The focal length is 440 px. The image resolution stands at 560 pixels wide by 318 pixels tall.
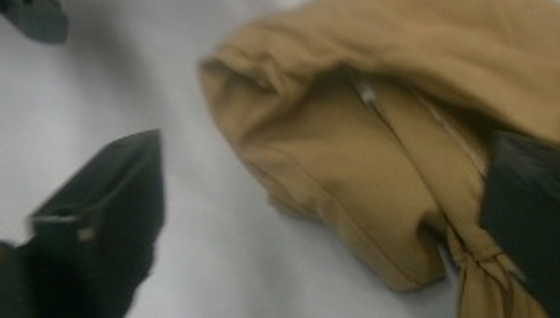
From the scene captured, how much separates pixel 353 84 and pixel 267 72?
3.7cm

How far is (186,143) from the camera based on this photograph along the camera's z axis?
20.7 centimetres

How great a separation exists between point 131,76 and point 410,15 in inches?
5.68

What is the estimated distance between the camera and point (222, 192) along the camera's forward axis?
0.630 ft

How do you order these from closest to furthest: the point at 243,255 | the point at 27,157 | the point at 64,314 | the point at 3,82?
the point at 64,314 → the point at 243,255 → the point at 27,157 → the point at 3,82

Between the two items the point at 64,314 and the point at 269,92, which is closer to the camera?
the point at 64,314

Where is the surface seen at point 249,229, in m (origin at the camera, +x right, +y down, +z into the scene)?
(-0.012, 0.028, 0.182)

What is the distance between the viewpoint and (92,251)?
0.06 m

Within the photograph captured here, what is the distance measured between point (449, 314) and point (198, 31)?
19.3cm

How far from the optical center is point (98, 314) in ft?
0.22

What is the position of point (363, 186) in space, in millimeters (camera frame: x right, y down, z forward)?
(28, 9, 148)

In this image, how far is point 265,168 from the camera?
15.6cm

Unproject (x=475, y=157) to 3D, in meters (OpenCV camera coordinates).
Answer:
(0.068, -0.001, 0.153)

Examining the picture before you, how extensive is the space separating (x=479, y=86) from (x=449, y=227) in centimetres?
4.9

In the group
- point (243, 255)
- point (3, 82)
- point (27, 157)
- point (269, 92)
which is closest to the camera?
point (269, 92)

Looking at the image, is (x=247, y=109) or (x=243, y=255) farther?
(x=243, y=255)

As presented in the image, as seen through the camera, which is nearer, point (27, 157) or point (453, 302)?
point (453, 302)

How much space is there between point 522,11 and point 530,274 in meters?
0.14

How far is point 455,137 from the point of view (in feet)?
0.51

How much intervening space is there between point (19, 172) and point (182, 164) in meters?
0.07

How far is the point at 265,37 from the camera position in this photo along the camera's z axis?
5.85 inches

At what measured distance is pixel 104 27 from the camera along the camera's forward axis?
25.7cm

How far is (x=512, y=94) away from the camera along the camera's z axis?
14.9 cm
